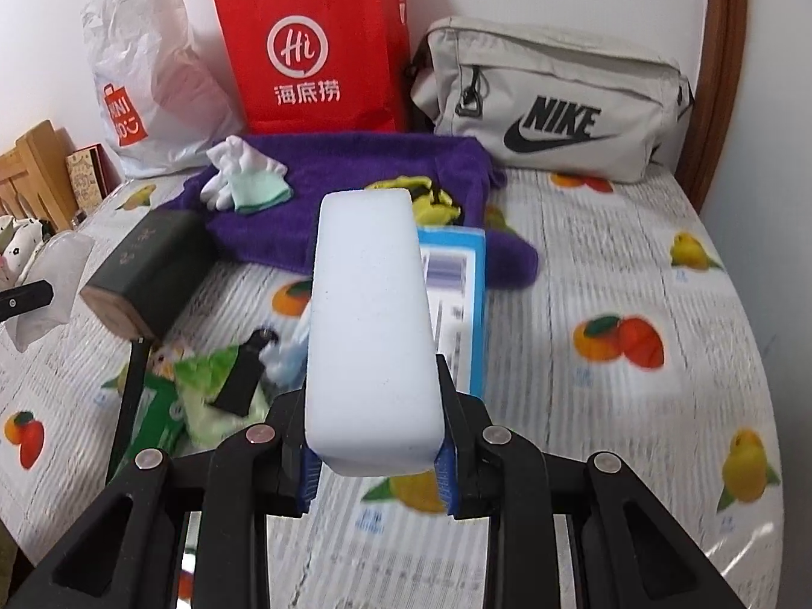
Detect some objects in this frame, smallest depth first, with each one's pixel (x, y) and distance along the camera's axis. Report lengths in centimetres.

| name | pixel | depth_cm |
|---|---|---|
| green plastic packet | [159, 422] | 22.2 |
| green plastic packet | [199, 380] | 22.5 |
| blue and white box | [453, 258] | 24.0 |
| purple towel | [283, 236] | 31.3 |
| yellow and black cloth | [432, 206] | 31.8 |
| beige Nike bag | [555, 99] | 35.6 |

